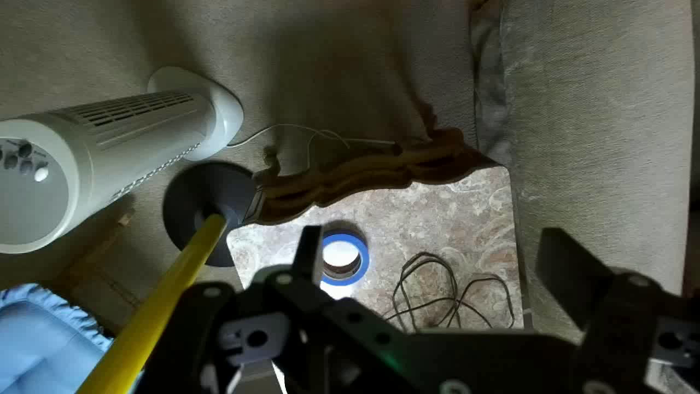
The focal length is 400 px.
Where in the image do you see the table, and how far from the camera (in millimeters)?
(448,219), 756 millimeters

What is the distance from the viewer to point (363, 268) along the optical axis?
2.457 ft

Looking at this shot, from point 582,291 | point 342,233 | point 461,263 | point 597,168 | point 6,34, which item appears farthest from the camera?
point 6,34

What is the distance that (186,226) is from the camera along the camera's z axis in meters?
1.260

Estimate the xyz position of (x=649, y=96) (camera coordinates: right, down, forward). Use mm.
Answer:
(403, -139, 545)

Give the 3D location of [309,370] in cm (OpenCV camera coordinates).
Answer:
(-1.1, 4.3, 9.9)

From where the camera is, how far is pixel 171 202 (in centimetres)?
125.3

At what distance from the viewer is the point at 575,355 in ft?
0.257

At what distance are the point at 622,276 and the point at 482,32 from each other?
116.7 cm

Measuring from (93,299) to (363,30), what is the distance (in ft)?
3.454

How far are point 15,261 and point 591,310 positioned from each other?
1.662 m

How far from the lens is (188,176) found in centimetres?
123.1

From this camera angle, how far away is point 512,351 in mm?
90

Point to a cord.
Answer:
(450, 295)

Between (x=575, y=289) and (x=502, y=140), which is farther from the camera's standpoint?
(x=502, y=140)

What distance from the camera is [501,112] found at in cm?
111.3

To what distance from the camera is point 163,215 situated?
1.273 meters

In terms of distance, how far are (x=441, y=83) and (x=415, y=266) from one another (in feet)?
2.214

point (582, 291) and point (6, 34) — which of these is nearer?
point (582, 291)
